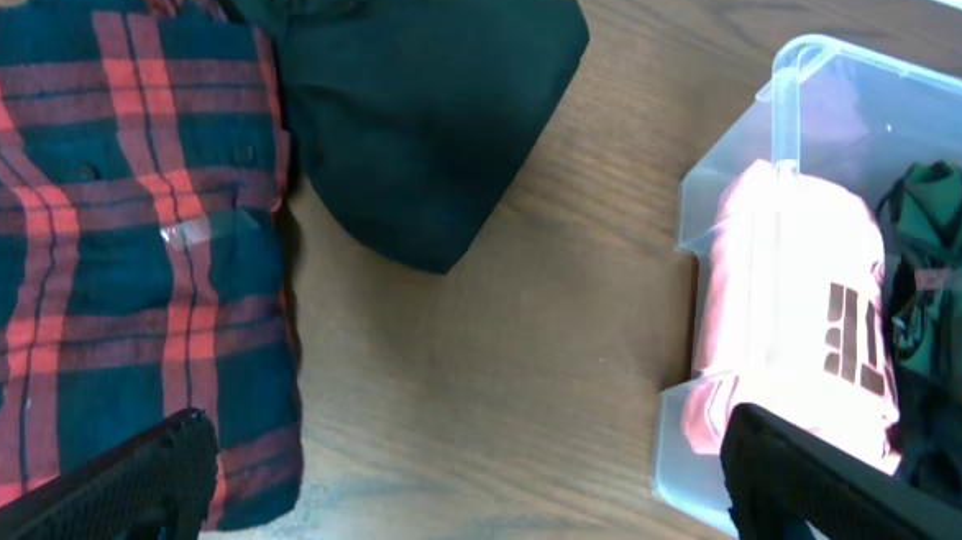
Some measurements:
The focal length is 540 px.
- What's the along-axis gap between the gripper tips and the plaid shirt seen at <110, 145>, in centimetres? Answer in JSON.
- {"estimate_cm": 19.3}
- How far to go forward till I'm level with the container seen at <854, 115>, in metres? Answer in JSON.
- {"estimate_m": 0.259}
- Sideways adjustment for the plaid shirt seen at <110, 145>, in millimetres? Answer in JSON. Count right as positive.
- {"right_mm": -176}
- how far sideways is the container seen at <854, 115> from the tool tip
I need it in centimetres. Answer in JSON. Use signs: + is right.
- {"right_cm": 24.6}
